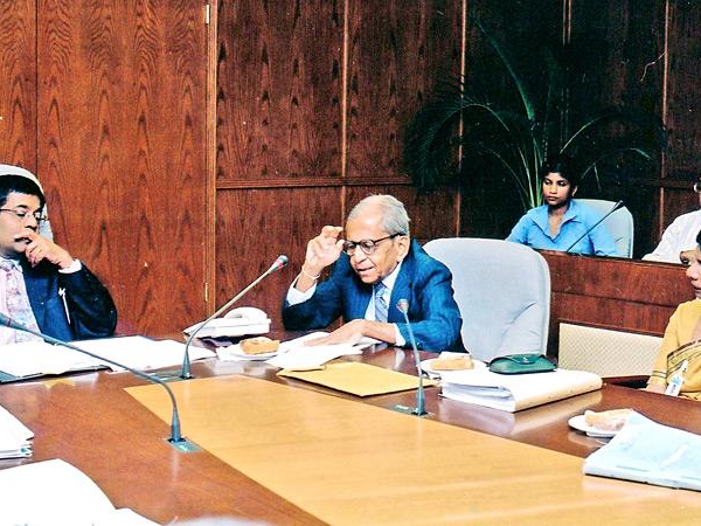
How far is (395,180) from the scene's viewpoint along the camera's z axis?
6.16m

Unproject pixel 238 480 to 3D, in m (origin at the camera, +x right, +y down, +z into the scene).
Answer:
(-0.19, 0.37, 1.93)

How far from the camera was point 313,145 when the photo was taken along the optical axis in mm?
5783

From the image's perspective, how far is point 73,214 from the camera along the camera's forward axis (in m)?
4.90

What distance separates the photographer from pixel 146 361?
291 centimetres

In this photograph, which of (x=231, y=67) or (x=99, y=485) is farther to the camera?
(x=231, y=67)

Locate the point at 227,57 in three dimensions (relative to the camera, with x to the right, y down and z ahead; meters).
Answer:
(-0.57, -0.96, 5.37)

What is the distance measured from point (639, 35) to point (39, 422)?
187 inches

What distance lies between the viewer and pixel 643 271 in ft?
14.5

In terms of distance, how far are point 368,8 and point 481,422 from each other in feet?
13.0

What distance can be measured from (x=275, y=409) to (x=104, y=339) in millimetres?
959

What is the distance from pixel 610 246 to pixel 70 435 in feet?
11.7

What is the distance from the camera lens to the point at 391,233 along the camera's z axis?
3613mm

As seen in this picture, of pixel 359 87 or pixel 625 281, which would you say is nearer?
pixel 625 281

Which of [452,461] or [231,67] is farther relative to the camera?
[231,67]

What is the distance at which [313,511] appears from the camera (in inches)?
69.8

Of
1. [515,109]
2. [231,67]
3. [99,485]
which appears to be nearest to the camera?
[99,485]

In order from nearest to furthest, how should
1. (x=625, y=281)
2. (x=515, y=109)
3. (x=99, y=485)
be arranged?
(x=99, y=485)
(x=625, y=281)
(x=515, y=109)

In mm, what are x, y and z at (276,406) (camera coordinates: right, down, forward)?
(-159, 306, 2458)

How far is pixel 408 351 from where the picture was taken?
3.19m

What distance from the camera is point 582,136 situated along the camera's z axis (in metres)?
6.20

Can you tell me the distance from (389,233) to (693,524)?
6.58 ft

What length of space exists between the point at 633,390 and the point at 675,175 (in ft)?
12.0
